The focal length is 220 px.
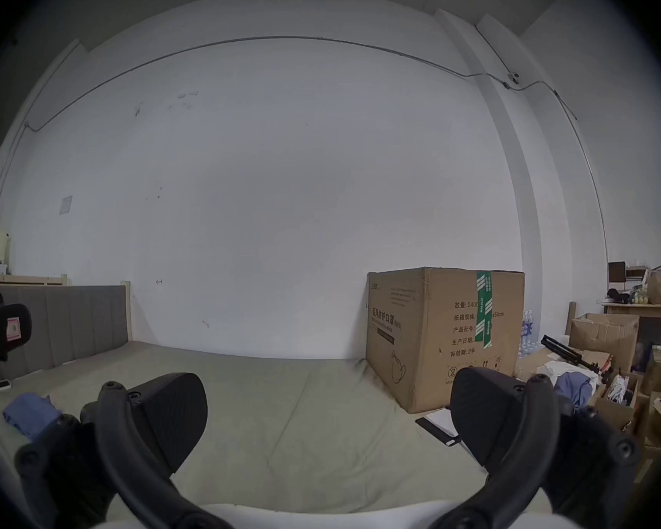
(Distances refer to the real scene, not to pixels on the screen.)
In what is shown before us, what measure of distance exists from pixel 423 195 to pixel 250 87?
4.911 ft

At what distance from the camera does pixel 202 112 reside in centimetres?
117.3

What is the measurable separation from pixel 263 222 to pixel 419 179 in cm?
103.2

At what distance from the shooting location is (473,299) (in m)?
0.643

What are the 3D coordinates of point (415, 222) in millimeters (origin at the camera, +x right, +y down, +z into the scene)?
(531, -266, 1294)

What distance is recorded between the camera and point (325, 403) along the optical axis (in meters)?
0.672

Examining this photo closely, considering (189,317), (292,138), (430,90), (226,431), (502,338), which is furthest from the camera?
(430,90)

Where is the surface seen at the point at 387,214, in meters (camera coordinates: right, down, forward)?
(0.346, -0.300, 1.273)

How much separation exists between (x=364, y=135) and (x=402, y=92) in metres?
0.662

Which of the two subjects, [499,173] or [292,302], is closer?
[292,302]

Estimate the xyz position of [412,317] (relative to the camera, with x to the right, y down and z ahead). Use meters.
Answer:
(0.274, 0.176, 0.685)

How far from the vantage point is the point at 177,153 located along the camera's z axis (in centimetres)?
113.2

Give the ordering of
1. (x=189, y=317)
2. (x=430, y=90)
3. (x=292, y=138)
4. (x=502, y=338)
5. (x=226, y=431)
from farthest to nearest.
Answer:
(x=430, y=90) > (x=292, y=138) > (x=189, y=317) > (x=502, y=338) > (x=226, y=431)

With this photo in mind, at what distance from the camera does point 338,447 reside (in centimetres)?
43.7

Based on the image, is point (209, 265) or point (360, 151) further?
point (360, 151)

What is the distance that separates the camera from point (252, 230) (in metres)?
1.169

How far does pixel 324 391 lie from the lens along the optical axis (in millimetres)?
772

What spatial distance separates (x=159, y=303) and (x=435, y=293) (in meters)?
1.436

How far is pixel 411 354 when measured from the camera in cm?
66.8

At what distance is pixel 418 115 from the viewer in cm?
137.3

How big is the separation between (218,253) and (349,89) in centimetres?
149.3

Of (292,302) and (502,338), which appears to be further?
(292,302)

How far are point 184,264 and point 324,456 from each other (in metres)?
1.191
